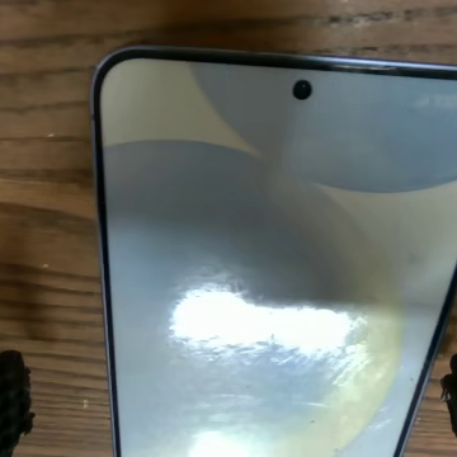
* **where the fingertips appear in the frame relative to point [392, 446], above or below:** above
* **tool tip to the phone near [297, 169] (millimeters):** 50
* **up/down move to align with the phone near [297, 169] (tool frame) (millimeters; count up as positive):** 47
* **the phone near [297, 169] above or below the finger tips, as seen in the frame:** above
